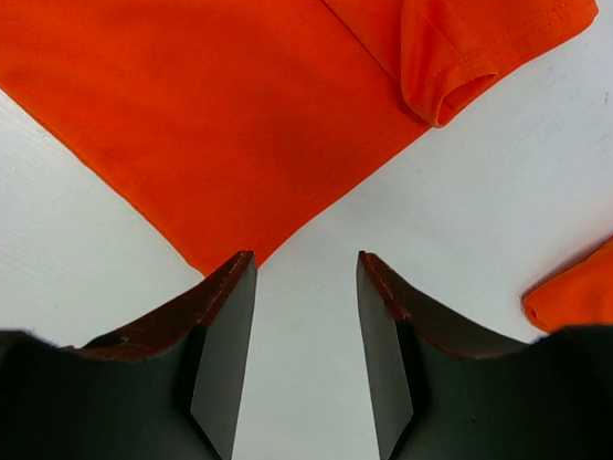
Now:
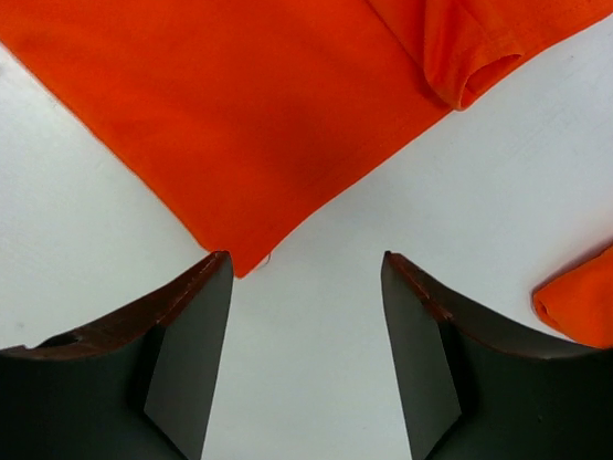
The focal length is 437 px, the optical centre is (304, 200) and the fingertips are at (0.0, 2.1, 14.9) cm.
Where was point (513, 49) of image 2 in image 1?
[486, 69]
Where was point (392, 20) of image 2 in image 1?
[370, 42]
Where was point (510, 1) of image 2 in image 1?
[485, 21]
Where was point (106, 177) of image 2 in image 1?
[95, 201]
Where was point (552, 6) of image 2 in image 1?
[526, 24]
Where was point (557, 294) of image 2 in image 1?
[546, 298]
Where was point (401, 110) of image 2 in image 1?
[383, 126]
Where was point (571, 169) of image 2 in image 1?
[555, 176]
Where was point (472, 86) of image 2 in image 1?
[450, 104]
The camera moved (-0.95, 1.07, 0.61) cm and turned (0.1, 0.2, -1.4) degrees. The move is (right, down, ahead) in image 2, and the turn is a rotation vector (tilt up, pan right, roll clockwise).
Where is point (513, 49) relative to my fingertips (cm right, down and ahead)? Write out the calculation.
Match in image 1: (486, 69)
Lens distortion: small
Corrected for the turn = (486, 69) rotated by (-0.1, -0.2, 1.4) degrees = (487, 74)
Shift in x = 487 - 513 = -26 px
Pixels from centre = 487 - 304 = 183 px
Depth = (focal length * move right - pixels from centre * move ahead) / shift = (437 * (-0.95) - 183 * 0.61) / (-26) = (-415.15 - 111.63) / (-26) = -526.78 / (-26) = 20.3 cm
Right of the camera = (x - centre x) * depth / focal length = (513 - 304) * 20.3 / 437 = 9.7 cm
Down from the camera = (y - centre y) * depth / focal length = (49 - 200) * 20.3 / 437 = -7.0 cm
From the fingertips = (right, down, depth) - fingertips = (9.7, -7.0, 20.3) - (0.0, 2.1, 14.9) = (9.7, -9.1, 5.4) cm
If I closed now, would that point be between the fingertips? no
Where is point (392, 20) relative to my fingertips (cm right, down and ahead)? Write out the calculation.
Match in image 1: (370, 42)
Lens distortion: small
Corrected for the turn = (370, 42) rotated by (-0.1, -0.2, 1.4) degrees = (372, 45)
Shift in y = 45 - 20 = 25 px
Pixels from centre = 45 - 200 = -155 px
Depth = (focal length * move down - pixels from centre * move ahead) / shift = (437 * 1.07 - (-155) * 0.61) / 25 = (467.59 - (-94.55)) / 25 = 562.14 / 25 = 22.5 cm
Right of the camera = (x - centre x) * depth / focal length = (392 - 304) * 22.5 / 437 = 4.5 cm
Down from the camera = (y - centre y) * depth / focal length = (20 - 200) * 22.5 / 437 = -9.3 cm
From the fingertips = (right, down, depth) - fingertips = (4.5, -9.3, 22.5) - (0.0, 2.1, 14.9) = (4.5, -11.4, 7.6) cm
If I closed now, would that point be between the fingertips? no
